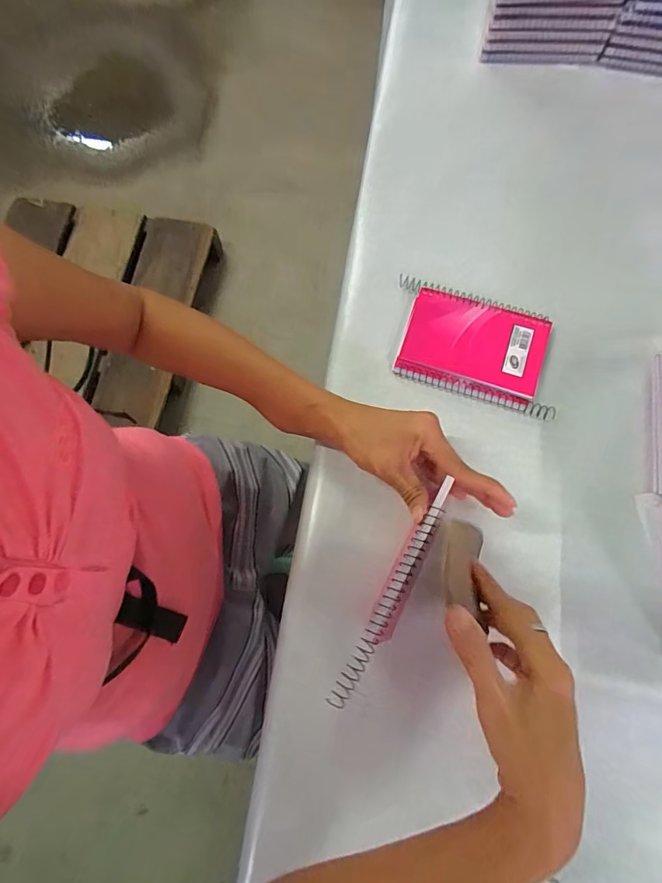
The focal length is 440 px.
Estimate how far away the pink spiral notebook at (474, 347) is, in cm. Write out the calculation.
Edge pixels: (393, 361), (555, 409)
True span ≈ 16.3 cm
Apparent span = √((555 - 393)² + (409 - 361)²) = 169 px
Depth = focal length × true span / apparent span = 440 × 16.3 / 169 = 42.4 cm
